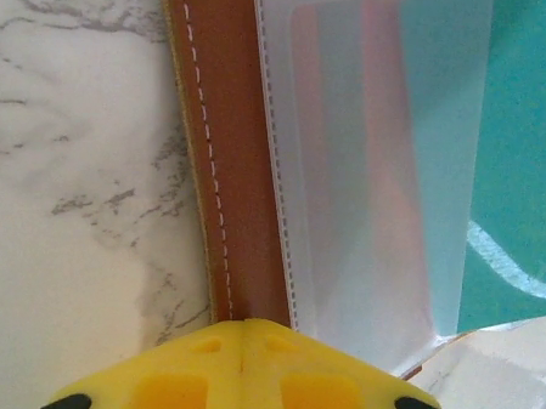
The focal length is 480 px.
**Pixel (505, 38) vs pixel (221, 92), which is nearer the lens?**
pixel (221, 92)

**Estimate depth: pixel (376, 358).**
5 in

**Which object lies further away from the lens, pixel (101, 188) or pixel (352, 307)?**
pixel (352, 307)

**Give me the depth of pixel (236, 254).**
3 in

